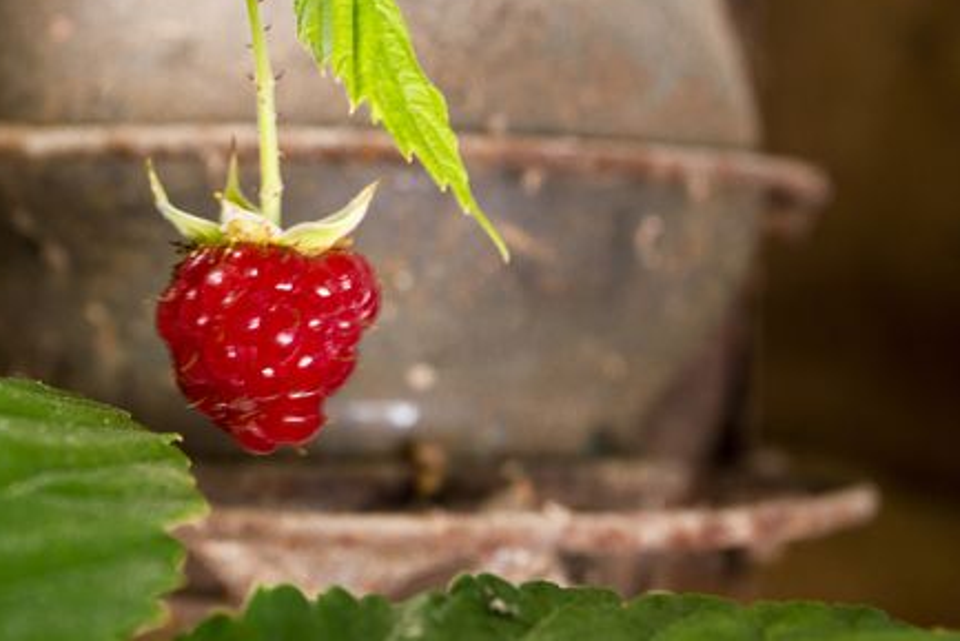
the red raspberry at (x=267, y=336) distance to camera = 21.2 centimetres.
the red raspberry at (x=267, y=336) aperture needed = 1.9 centimetres.
